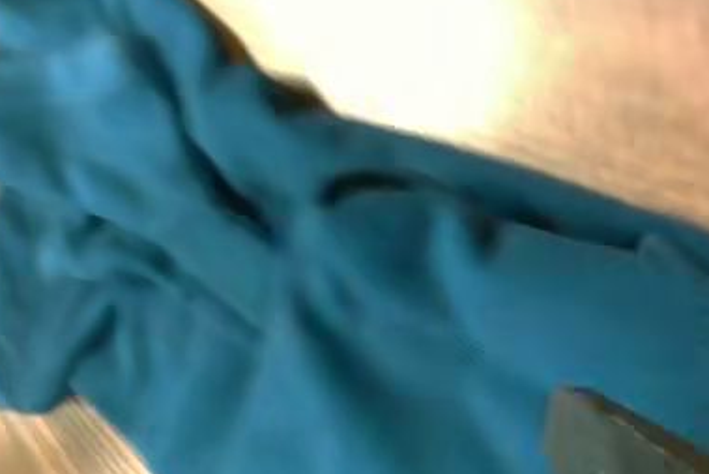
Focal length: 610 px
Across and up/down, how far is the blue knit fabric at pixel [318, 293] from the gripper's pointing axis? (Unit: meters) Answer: 0.016 to the right / 0.045 down
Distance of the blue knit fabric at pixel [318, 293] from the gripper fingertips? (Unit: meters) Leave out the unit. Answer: 0.112
